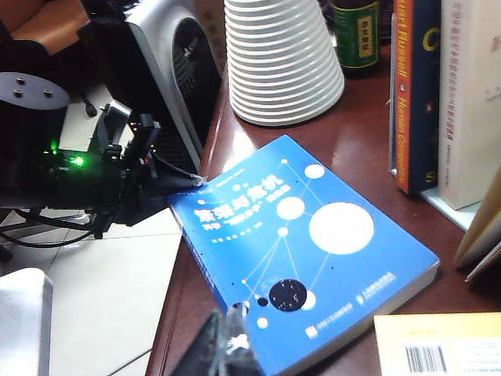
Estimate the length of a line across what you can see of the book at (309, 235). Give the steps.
Physical size ~ 16.6 cm
Edge pixels: (216, 298), (364, 198)
Size in the image = sqrt((364 - 216)**2 + (298 - 198)**2) = 179 px
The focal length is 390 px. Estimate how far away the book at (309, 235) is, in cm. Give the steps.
Depth = focal length * physical size / size in the image = 390 * 16.6 / 179 = 36.2 cm
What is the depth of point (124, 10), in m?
0.477
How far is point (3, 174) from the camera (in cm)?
31.3
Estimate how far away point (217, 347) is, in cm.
8.7
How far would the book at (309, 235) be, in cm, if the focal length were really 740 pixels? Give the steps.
Depth = focal length * physical size / size in the image = 740 * 16.6 / 179 = 68.6 cm
